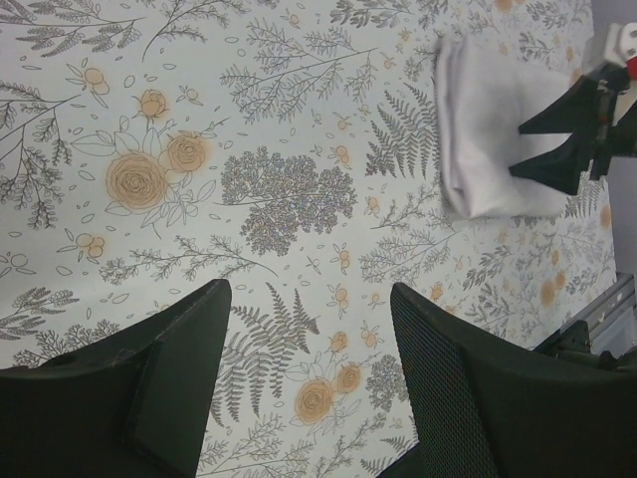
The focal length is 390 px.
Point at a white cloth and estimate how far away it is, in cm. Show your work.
Location: (490, 94)
Edges: (502, 55), (502, 215)
Size in the image = 215 - 55 = 160 px
Physical size ≈ 20.2 cm
Depth = focal length * physical size / size in the image = 390 * 20.2 / 160 = 49.2 cm
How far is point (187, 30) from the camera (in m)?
0.282
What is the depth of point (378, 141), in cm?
38.2
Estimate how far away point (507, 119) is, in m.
0.487
